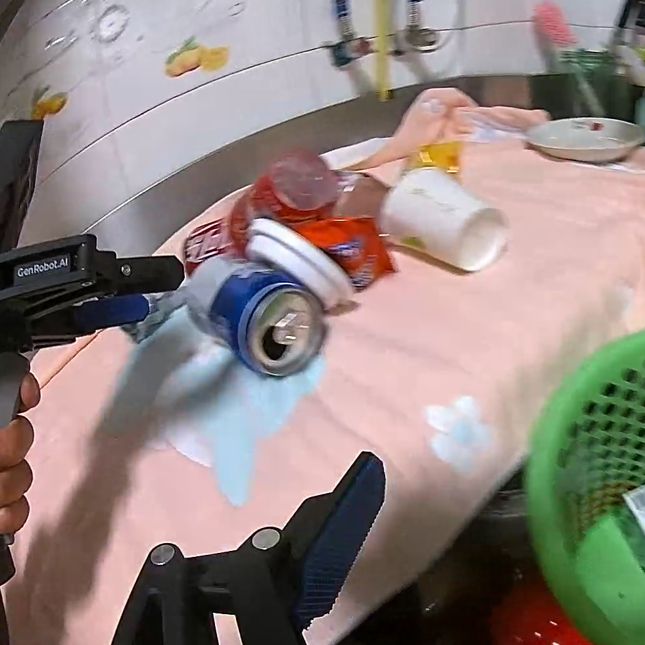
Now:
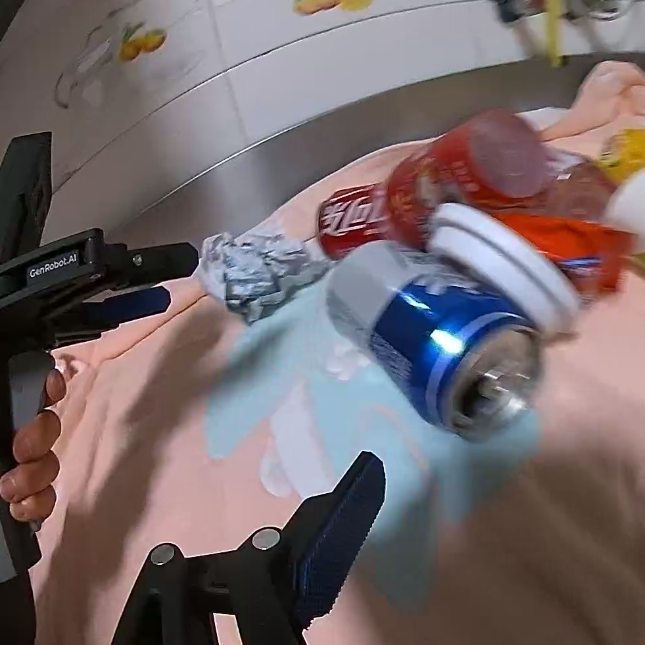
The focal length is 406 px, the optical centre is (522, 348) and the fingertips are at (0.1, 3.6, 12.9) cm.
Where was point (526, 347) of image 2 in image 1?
[303, 305]
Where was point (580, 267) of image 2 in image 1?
[344, 249]
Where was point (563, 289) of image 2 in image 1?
[331, 268]
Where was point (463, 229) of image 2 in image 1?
[266, 235]
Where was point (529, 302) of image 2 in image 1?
[309, 280]
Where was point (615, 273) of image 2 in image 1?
[384, 255]
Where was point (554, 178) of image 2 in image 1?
[340, 192]
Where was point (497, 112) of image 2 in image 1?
[301, 149]
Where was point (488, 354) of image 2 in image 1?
[273, 309]
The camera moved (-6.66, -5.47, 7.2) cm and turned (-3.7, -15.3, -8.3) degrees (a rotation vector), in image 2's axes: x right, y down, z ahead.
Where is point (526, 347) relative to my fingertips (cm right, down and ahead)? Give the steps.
Match in image 1: (303, 305)
Lens distortion: too large to triangulate
Depth ≈ 16.9 cm
Right of the camera = (x − centre x) × depth ÷ focal length = (526 − 522) × 16.9 ÷ 406 = 0.2 cm
Down from the camera = (y − centre y) × depth ÷ focal length = (347 − 348) × 16.9 ÷ 406 = 0.0 cm
Offset = (right, down, depth) − fingertips = (0.2, 0.0, 16.9) − (0.1, 3.6, 12.9) = (0.1, -3.6, 4.0) cm
Would closing now pinch that exact spot? no
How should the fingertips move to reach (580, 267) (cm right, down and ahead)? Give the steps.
Match in image 1: (344, 249)
Lens distortion: too large to triangulate
Depth ≈ 18.6 cm
Right of the camera = (x − centre x) × depth ÷ focal length = (580 − 522) × 18.6 ÷ 406 = 2.7 cm
Down from the camera = (y − centre y) × depth ÷ focal length = (267 − 348) × 18.6 ÷ 406 = -3.7 cm
Offset = (right, down, depth) − fingertips = (2.7, -3.7, 18.6) − (0.1, 3.6, 12.9) = (2.6, -7.3, 5.7) cm
Would closing now pinch that exact spot? no
